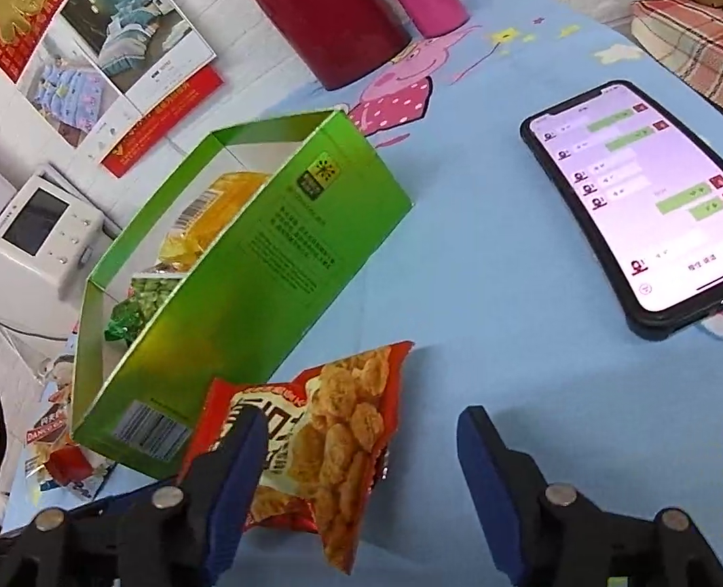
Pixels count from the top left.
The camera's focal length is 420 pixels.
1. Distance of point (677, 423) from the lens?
8.7 centimetres
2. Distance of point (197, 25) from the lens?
48.6 centimetres
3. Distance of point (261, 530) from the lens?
14.6 centimetres
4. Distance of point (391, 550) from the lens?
11.4 centimetres
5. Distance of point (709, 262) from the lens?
9.5 centimetres
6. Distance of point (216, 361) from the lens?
17.7 centimetres
